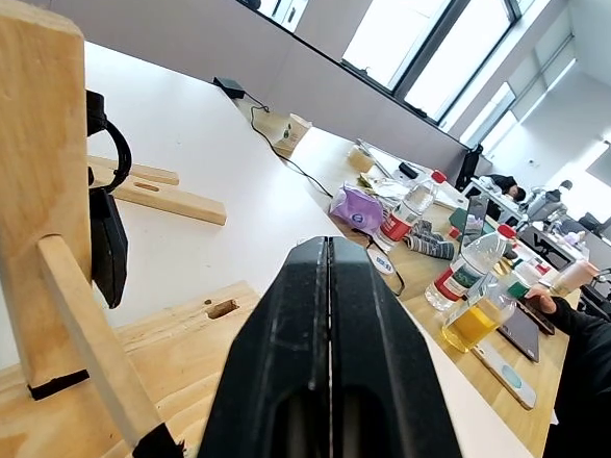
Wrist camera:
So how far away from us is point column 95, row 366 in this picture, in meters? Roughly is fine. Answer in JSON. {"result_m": 0.13}
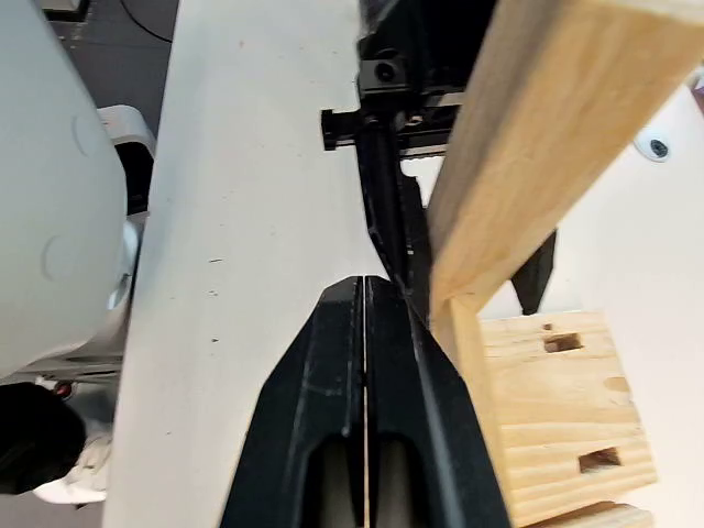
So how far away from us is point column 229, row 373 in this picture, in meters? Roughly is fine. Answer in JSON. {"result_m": 0.25}
